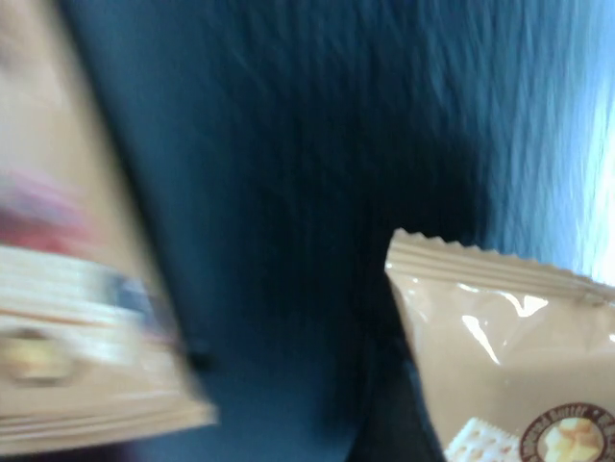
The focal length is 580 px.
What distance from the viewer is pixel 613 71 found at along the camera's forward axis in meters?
0.128

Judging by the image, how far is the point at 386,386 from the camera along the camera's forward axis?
0.096 meters

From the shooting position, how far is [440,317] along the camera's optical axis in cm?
11.5

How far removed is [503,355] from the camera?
0.376 feet

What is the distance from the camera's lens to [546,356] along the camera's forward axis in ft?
0.374

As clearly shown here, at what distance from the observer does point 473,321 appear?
114mm

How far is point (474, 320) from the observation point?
0.375 ft

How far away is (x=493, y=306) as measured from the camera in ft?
0.374

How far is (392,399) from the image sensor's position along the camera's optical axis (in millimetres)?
92

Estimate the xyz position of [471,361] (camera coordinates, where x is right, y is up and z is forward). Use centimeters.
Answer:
(3.3, -2.4, 11.5)
